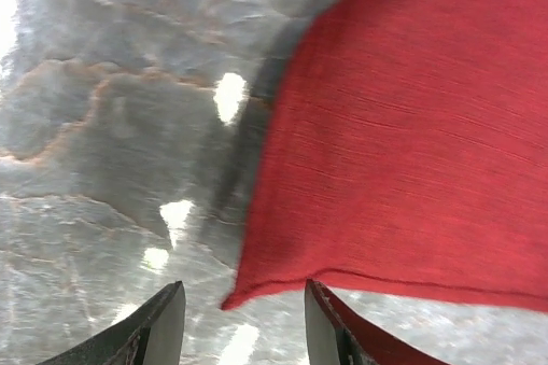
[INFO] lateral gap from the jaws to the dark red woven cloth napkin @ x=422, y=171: 7.4cm right
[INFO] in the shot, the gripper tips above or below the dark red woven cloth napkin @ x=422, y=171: below
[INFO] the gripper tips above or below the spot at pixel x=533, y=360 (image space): above
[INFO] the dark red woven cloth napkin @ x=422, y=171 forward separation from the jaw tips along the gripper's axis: 5.3cm
